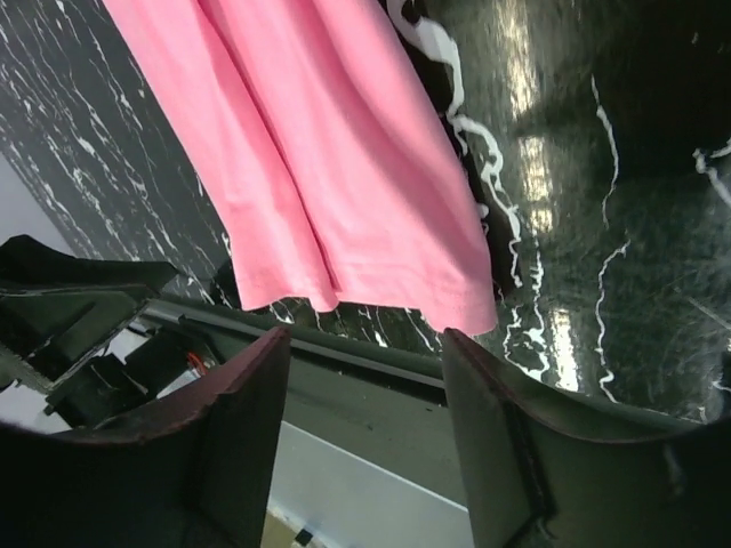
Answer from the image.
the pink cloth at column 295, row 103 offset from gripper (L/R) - 3.3 cm to the left
